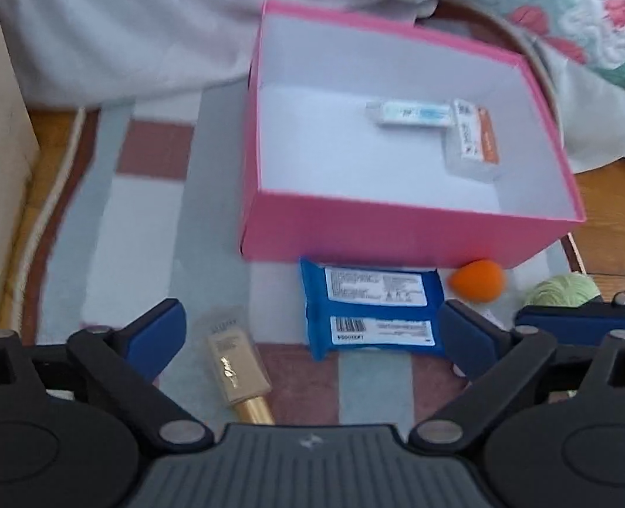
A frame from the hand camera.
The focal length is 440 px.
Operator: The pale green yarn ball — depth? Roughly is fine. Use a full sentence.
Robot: Relative to the camera, the pale green yarn ball sits at a depth of 35 cm.
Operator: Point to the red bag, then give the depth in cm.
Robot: I can't answer that: there isn't a red bag in the photo.
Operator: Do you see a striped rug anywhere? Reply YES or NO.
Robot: YES.
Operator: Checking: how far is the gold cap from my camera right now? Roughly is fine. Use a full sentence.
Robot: The distance between the lens and the gold cap is 28 cm.
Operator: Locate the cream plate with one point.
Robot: I can't spot any cream plate.
